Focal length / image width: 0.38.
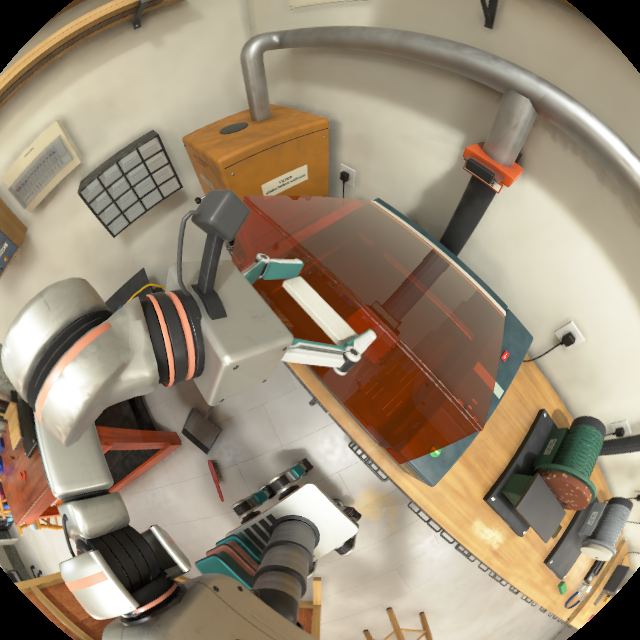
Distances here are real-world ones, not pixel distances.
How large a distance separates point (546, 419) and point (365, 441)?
0.647 meters

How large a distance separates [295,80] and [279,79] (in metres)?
0.121

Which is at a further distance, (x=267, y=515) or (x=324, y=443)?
(x=324, y=443)

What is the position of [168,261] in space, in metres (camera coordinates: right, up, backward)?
(-0.939, 0.363, -1.279)

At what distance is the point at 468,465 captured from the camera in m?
0.520

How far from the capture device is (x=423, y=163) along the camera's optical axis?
58.3cm

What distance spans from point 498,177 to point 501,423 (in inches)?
26.65

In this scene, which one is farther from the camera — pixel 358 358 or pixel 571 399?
pixel 571 399

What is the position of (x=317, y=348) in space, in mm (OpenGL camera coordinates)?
(-2, -24, -204)

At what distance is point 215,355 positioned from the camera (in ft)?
0.426

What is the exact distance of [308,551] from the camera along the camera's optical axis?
1.655 ft

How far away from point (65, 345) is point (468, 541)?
925 mm

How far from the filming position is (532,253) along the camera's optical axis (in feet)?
1.531

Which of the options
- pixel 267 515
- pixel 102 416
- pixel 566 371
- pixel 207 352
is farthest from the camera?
pixel 102 416

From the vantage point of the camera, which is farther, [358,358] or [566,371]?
[566,371]

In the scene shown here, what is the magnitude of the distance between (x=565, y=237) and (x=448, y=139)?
395mm

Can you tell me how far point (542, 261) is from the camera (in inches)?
17.70

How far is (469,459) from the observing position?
0.527 m

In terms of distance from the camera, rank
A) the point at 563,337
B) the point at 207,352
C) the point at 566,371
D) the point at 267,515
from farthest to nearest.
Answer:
the point at 267,515
the point at 566,371
the point at 563,337
the point at 207,352

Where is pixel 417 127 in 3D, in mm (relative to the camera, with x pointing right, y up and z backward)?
(278, 549, -502)

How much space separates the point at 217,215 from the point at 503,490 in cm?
86.1

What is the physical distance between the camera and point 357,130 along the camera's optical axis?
2.192 feet

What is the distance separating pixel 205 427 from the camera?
135.8 cm
